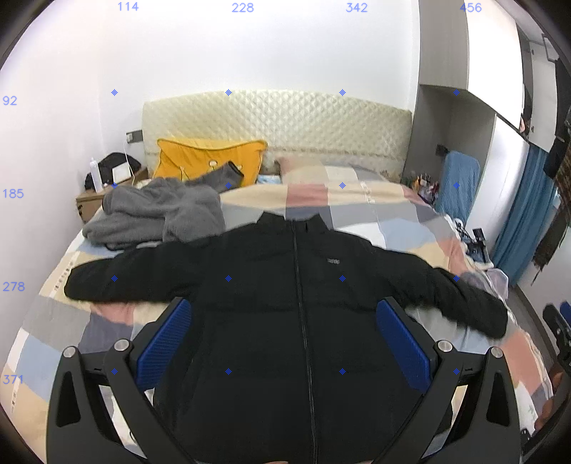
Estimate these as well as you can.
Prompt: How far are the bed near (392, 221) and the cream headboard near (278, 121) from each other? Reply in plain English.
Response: roughly 827 millimeters

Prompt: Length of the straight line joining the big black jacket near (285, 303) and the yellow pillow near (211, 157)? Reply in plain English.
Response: The distance is about 936 millimeters.

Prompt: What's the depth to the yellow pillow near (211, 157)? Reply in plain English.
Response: Around 1085 millimeters.

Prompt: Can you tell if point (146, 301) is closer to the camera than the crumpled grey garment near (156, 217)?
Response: yes

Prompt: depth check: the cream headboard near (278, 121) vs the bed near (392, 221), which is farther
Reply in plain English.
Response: The farther one is the cream headboard.

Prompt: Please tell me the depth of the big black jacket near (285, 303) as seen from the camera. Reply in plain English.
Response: About 452 millimeters from the camera.

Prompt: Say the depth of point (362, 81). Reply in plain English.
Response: Around 1071 millimeters.

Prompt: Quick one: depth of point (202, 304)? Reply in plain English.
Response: 449 millimeters.

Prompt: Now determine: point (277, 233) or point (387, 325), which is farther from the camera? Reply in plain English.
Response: The more distant is point (277, 233).

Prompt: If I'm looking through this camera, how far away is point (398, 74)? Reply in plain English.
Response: It's roughly 1019 millimeters from the lens.

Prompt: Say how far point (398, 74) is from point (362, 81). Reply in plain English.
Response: Somewhere around 292 millimeters.

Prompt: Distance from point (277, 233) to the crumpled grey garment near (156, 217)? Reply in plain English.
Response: Looks like 441 millimeters.

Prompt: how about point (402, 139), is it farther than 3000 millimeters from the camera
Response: no

